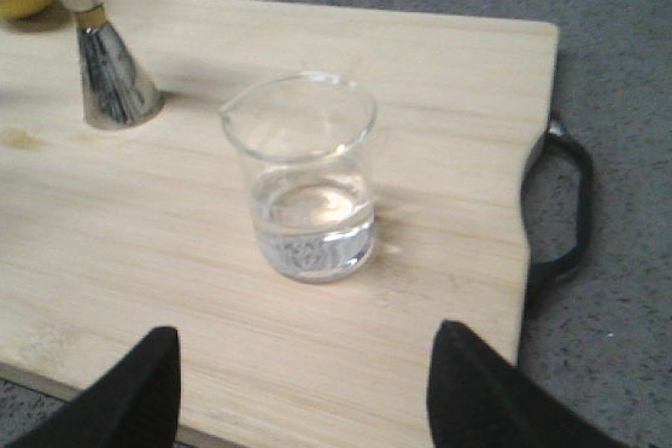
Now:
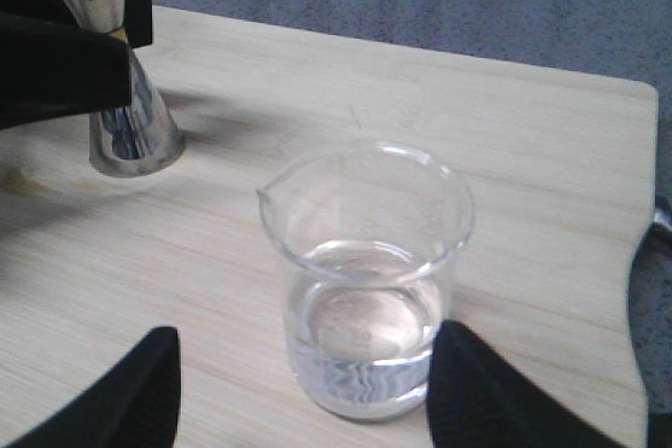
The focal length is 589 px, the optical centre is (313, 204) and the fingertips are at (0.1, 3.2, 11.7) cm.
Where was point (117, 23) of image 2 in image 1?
[96, 2]
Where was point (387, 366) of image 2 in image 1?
[330, 241]
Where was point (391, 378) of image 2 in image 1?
[335, 248]
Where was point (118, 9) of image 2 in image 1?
out of view
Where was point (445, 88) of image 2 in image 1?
[381, 40]
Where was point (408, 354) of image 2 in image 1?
[344, 228]
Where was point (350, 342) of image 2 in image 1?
[302, 223]
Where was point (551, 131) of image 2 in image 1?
[468, 67]
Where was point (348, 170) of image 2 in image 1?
[288, 94]
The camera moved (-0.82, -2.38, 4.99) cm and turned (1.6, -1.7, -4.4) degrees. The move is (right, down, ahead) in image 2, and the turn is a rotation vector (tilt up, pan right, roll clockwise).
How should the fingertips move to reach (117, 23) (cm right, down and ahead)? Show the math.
In image 1: (96, 2)
Lens distortion: small, but the point shifts too little to triangulate reliably
Depth ≈ 21.6 cm
Right of the camera = (x - centre x) * depth / focal length = (117 - 313) * 21.6 / 589 = -7.2 cm
Down from the camera = (y - centre y) * depth / focal length = (23 - 204) * 21.6 / 589 = -6.6 cm
Offset = (right, down, depth) - fingertips = (-7.2, -6.6, 21.6) - (0.1, 3.2, 11.7) = (-7.3, -9.8, 9.9) cm
Would the fingertips close on that exact spot? no
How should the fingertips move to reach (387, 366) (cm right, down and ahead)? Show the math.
In image 1: (330, 241)
Lens distortion: small
With the camera's turn undone = (330, 241) rotated by (-1.6, 1.7, 4.4) degrees = (344, 259)
Disparity in y = 259 - 366 = -107 px
Pixels from centre = 259 - 204 = 55 px
Depth = (focal length * move down - pixels from centre * move ahead) / disparity = (589 * (-2.38) - 55 * 4.99) / (-107) = (-1401.82 - 274.45) / (-107) = -1676.27 / (-107) = 15.7 cm
Right of the camera = (x - centre x) * depth / focal length = (387 - 313) * 15.7 / 589 = 2.0 cm
Down from the camera = (y - centre y) * depth / focal length = (366 - 204) * 15.7 / 589 = 4.3 cm
Offset = (right, down, depth) - fingertips = (2.0, 4.3, 15.7) - (0.1, 3.2, 11.7) = (1.9, 1.1, 4.0) cm
Would the fingertips close on that exact spot? no
